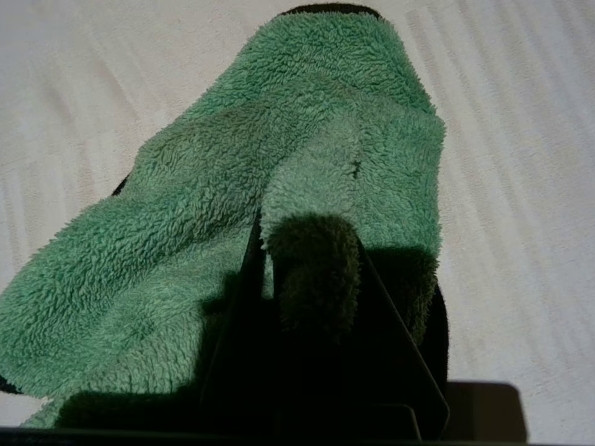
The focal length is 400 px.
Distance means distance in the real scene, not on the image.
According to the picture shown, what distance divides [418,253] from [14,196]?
13.4cm

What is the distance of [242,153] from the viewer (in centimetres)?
12.4

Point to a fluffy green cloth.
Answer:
(214, 204)

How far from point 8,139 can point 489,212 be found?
16.3 centimetres

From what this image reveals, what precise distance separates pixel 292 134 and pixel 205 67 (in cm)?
4.1

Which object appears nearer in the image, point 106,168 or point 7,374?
point 7,374

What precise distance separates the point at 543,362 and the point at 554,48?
0.325 ft

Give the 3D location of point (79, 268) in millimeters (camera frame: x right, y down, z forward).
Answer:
(-64, 13, 113)

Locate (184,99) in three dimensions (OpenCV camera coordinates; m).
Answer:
(-0.039, -0.042, 0.134)

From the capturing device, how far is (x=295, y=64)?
0.415ft

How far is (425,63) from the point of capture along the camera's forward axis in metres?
0.136

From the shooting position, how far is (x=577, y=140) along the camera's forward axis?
0.132 metres

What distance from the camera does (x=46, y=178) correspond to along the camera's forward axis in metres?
0.131

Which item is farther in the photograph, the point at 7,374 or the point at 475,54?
the point at 475,54

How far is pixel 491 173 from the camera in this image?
131 millimetres

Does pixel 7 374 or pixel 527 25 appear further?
pixel 527 25

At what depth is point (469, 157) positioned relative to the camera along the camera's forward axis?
0.131 meters

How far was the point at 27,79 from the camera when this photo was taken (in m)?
0.136
